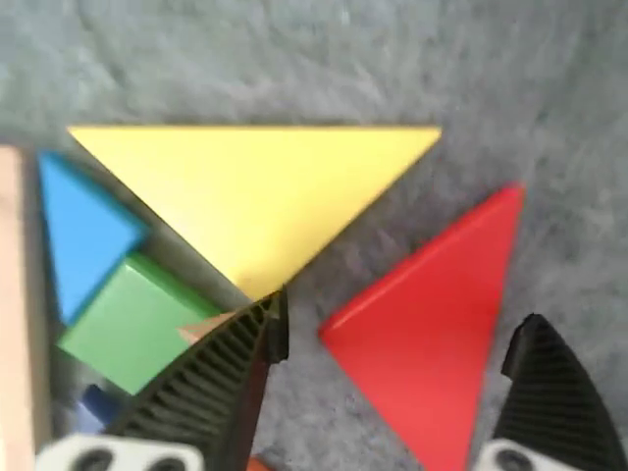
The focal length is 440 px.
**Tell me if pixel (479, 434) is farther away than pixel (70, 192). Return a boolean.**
true

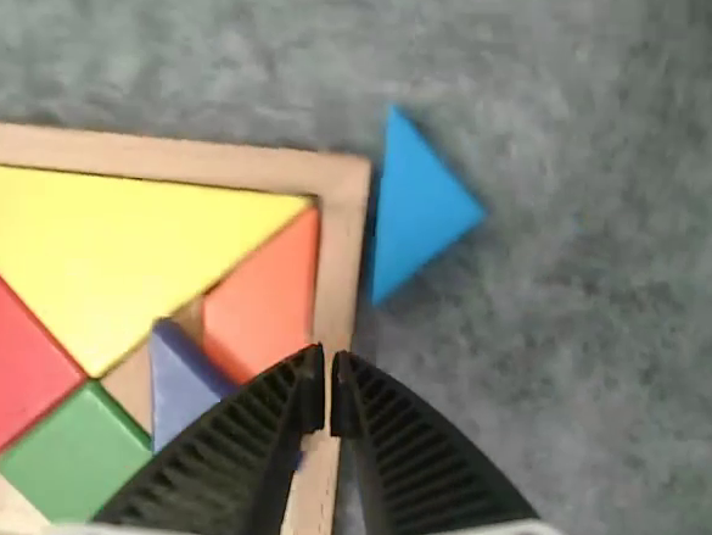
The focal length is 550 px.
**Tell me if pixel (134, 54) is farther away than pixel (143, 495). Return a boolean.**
true

